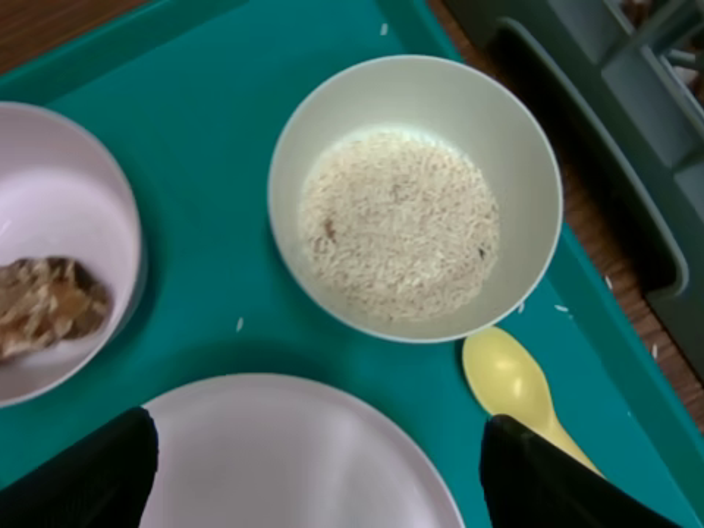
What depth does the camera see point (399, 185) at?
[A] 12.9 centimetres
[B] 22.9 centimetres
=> B
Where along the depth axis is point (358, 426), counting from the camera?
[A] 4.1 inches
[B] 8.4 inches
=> B
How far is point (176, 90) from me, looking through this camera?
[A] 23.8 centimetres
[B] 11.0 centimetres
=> A
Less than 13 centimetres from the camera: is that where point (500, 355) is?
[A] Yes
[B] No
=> B
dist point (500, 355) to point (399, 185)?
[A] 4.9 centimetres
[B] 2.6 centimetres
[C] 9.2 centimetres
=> C
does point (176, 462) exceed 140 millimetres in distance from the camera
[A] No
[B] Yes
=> B
